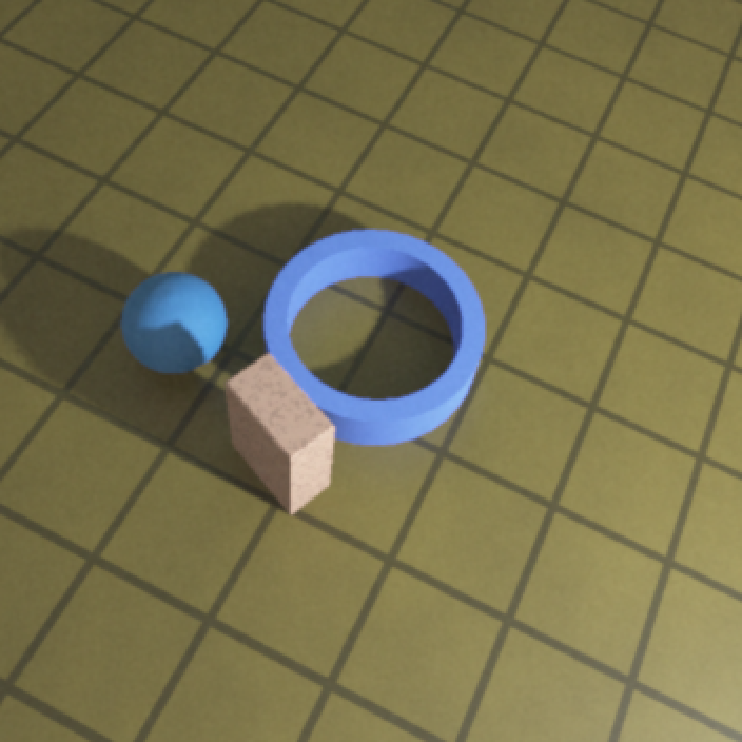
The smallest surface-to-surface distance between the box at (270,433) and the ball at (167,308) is 0.031 m.
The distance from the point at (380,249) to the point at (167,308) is 0.101 m.
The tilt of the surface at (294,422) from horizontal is 0 degrees.
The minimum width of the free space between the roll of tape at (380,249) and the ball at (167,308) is 0.016 m.
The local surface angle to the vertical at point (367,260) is 0 degrees.
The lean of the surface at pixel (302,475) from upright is 0 degrees.
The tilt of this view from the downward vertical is 27 degrees.
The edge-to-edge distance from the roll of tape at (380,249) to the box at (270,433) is 0.009 m.
